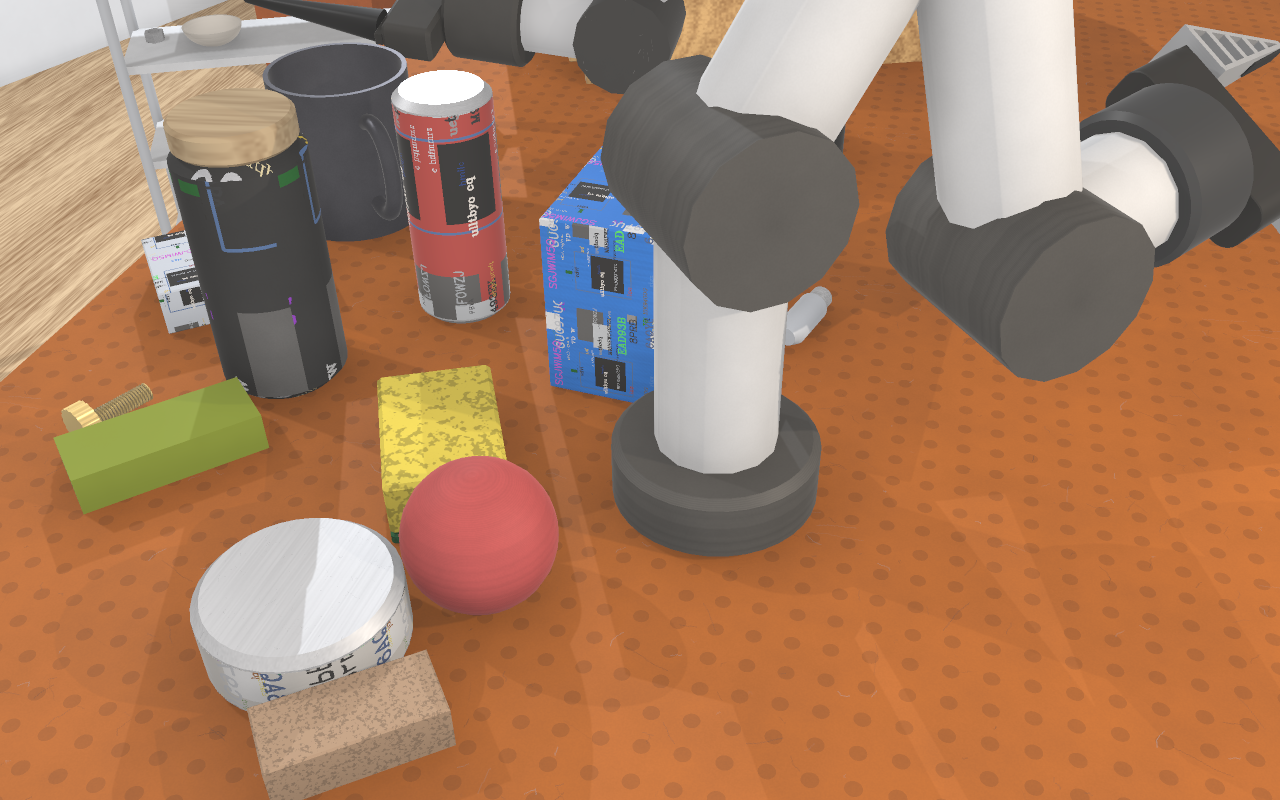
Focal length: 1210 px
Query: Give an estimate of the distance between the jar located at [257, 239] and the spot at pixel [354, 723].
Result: 249 mm.
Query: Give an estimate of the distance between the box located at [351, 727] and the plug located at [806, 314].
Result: 346 mm.
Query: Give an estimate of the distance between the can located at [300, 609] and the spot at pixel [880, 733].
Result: 231 mm.
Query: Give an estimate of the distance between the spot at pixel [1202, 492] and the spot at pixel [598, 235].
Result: 313 mm.
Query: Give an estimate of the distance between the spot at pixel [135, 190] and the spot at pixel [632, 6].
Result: 1964 mm.
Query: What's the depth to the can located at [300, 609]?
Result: 476 mm.
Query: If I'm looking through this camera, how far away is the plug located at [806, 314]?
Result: 675 mm.
